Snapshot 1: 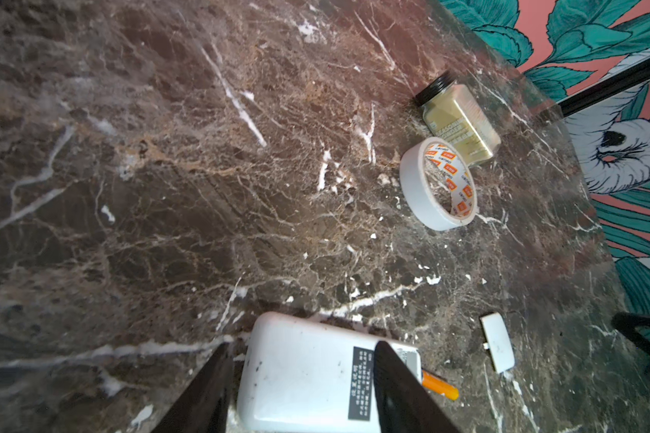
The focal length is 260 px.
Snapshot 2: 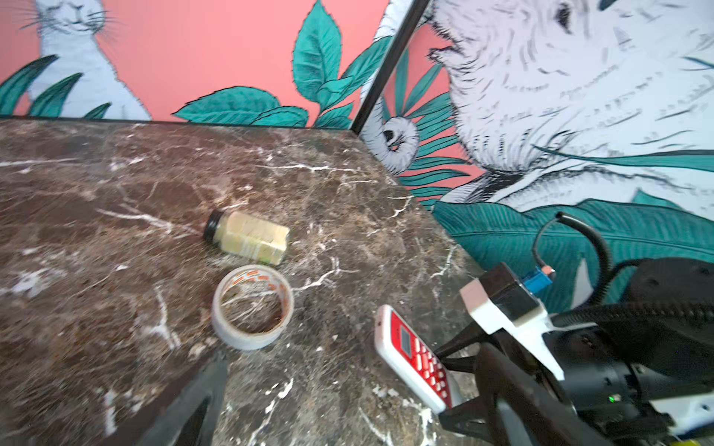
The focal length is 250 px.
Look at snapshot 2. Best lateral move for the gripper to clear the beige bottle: right.
